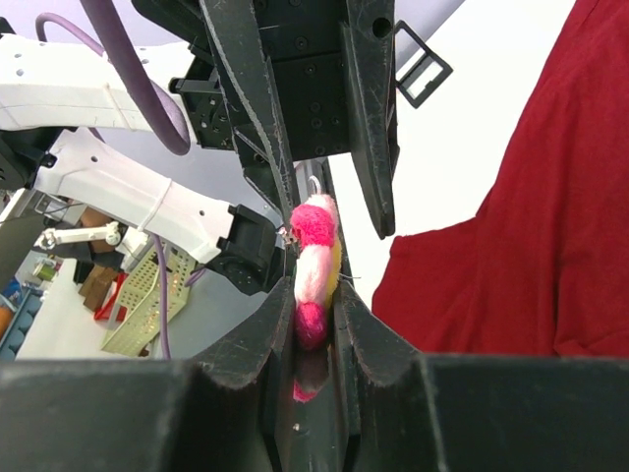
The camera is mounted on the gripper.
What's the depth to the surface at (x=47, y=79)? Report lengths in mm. 328
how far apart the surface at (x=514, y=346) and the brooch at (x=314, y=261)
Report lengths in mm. 261
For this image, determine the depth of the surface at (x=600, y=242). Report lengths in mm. 303
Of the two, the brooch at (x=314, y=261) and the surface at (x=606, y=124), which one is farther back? surface at (x=606, y=124)
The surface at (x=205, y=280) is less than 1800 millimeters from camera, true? Yes
